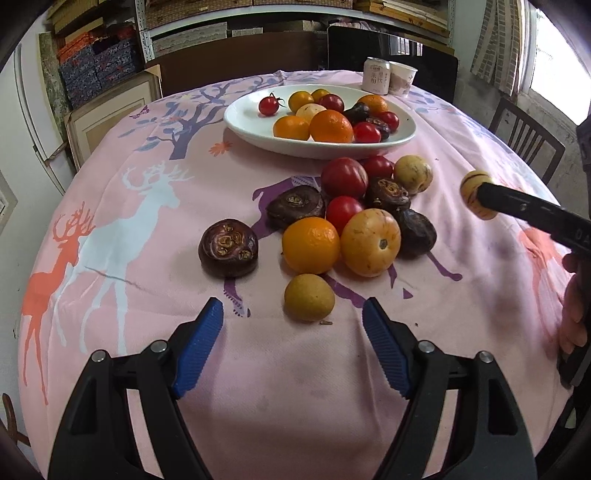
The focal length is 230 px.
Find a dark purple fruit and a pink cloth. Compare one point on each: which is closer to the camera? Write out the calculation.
Dark purple fruit: pixel (228, 245), depth ~ 14.4 cm
Pink cloth: pixel (288, 400), depth ~ 10.1 cm
Depths: 10.1 < 14.4
Closer to the camera: pink cloth
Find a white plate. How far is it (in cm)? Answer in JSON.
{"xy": [243, 119], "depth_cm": 27.3}
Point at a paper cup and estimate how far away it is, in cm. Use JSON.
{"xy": [403, 74], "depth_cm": 36.9}
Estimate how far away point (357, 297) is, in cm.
14.1
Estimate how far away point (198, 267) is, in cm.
15.4
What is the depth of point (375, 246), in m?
0.13
